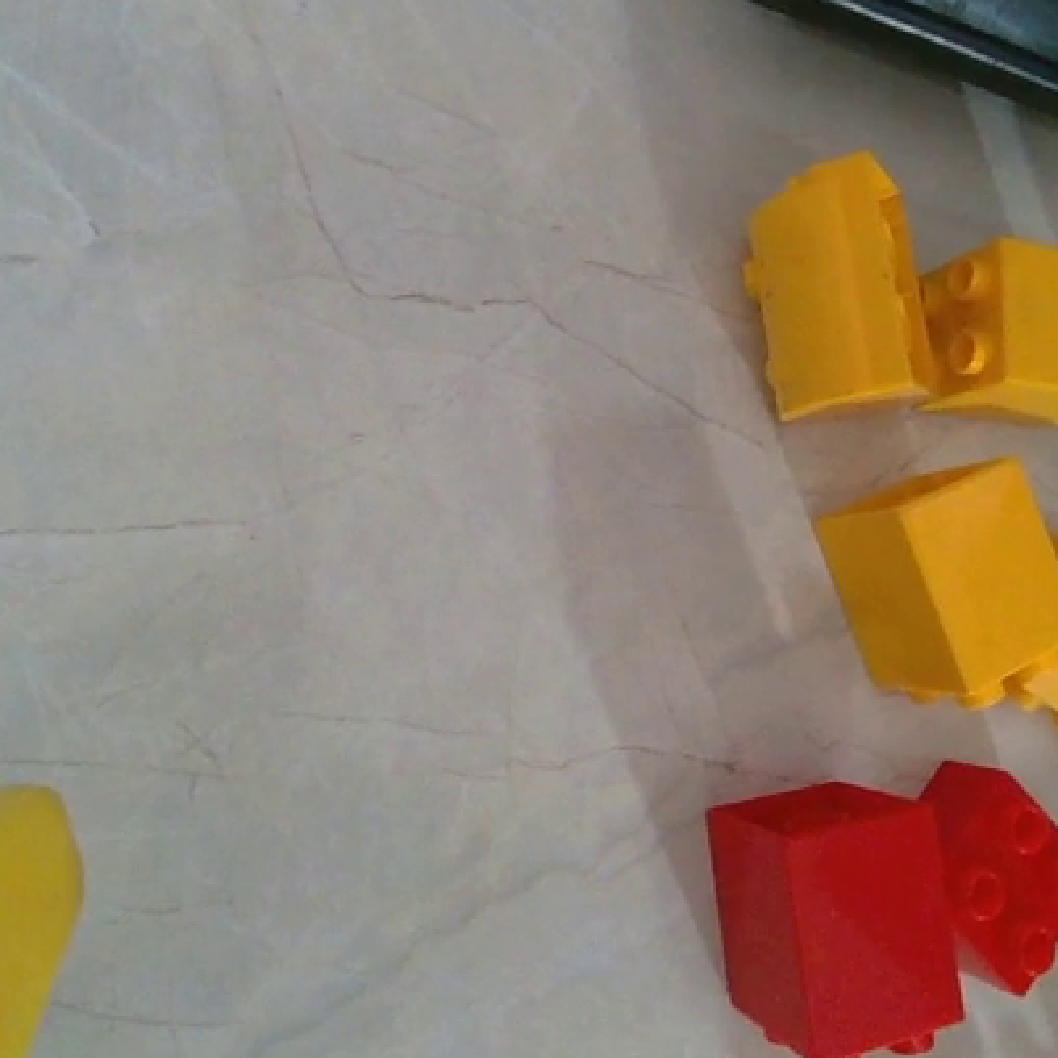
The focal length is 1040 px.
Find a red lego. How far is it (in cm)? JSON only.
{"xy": [827, 872], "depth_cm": 17.9}
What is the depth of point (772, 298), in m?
0.21
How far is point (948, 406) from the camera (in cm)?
23.1
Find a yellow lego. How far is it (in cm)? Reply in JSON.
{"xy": [827, 275], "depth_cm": 20.1}
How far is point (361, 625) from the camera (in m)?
0.19
